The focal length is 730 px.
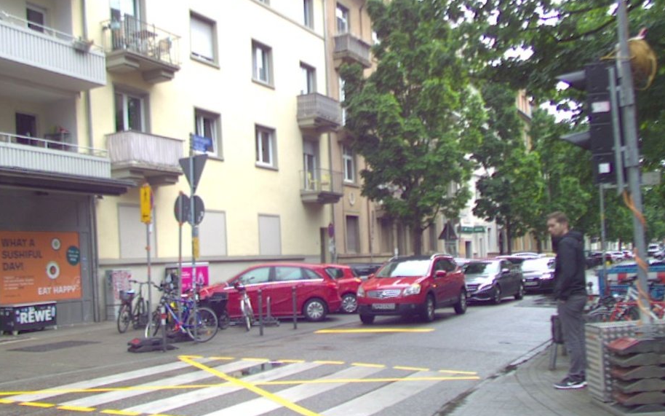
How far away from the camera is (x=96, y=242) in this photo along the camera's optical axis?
64.8ft

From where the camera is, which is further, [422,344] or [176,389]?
[422,344]

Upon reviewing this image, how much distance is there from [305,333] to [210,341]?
3.33m

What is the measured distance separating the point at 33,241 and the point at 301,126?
614 inches

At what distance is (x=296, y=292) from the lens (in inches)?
743

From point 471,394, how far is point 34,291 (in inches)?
513

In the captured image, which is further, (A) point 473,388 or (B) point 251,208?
(B) point 251,208

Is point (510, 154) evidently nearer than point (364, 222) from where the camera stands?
No

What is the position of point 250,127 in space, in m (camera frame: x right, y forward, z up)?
(-3.19, 27.99, 3.00)

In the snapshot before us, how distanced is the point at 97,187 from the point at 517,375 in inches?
465

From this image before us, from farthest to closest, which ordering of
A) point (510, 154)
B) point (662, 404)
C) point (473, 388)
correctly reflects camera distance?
point (510, 154)
point (473, 388)
point (662, 404)

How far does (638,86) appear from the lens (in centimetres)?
716

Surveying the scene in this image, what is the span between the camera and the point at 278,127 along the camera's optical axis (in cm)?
2996

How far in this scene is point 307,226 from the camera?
31669 millimetres

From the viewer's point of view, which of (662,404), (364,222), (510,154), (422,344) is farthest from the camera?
(510,154)

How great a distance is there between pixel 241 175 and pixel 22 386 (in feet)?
58.8

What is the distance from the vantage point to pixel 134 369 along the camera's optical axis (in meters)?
10.8

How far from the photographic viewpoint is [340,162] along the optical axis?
35.2 metres

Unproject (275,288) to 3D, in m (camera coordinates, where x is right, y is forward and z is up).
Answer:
(-1.52, 18.85, -2.03)

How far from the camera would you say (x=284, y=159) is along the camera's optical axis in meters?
30.2

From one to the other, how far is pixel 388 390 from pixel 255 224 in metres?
19.4

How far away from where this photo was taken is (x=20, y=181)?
15.4m

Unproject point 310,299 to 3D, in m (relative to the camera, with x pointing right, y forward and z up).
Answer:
(-0.60, 18.84, -2.31)
